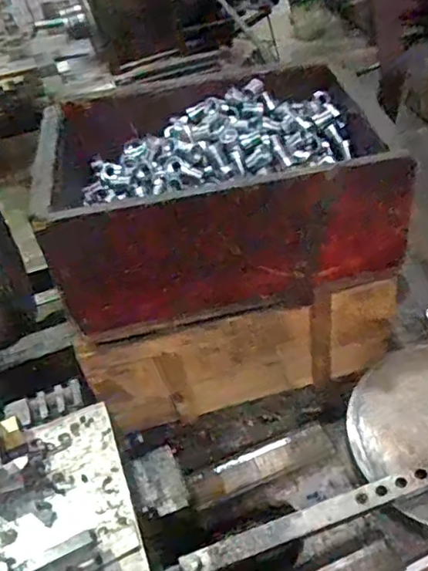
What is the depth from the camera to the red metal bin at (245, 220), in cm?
64.0
